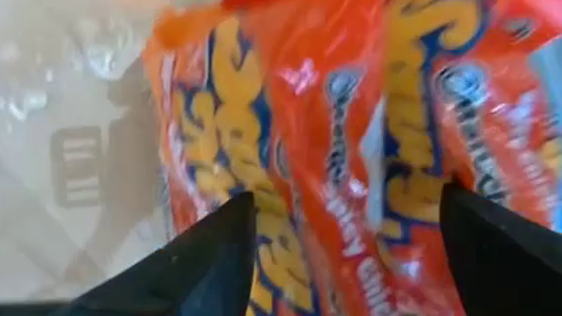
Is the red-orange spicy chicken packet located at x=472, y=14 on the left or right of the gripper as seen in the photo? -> In the photo, the red-orange spicy chicken packet located at x=472, y=14 is found to the right of the gripper.
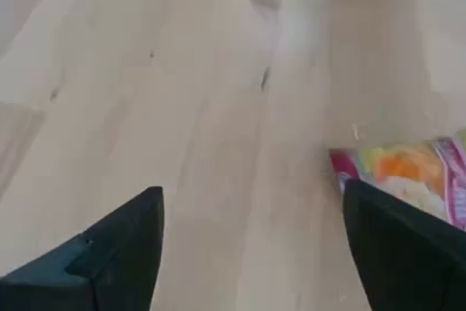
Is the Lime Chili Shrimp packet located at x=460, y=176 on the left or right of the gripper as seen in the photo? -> In the photo, the Lime Chili Shrimp packet located at x=460, y=176 is found to the right of the gripper.
